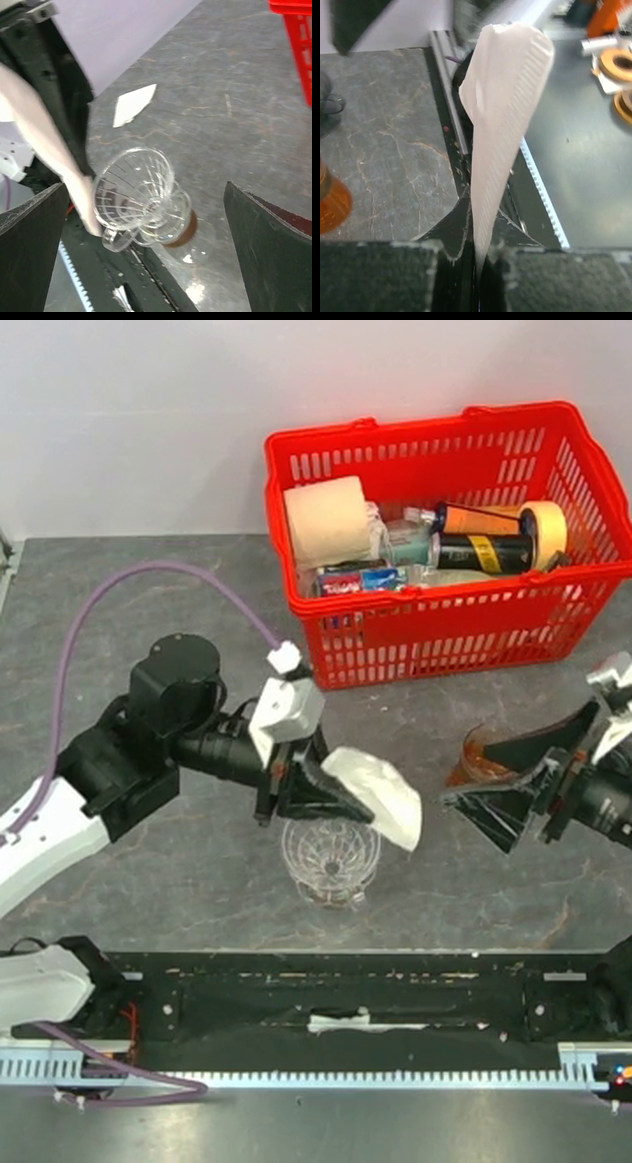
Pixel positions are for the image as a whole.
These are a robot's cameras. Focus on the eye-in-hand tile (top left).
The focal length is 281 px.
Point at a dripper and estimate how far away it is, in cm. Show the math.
Pixel: (144, 191)
Edges: (133, 147), (148, 246)
Size in the image = √((148 − 133)² + (246 − 147)²) = 100 px
True size ≈ 12.3 cm
Depth = focal length × true size / size in the image = 281 × 12.3 / 100 = 34.6 cm
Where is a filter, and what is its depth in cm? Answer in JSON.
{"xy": [37, 127], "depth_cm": 19.1}
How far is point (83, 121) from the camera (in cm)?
26.2
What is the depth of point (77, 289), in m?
0.517
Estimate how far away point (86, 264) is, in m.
0.535
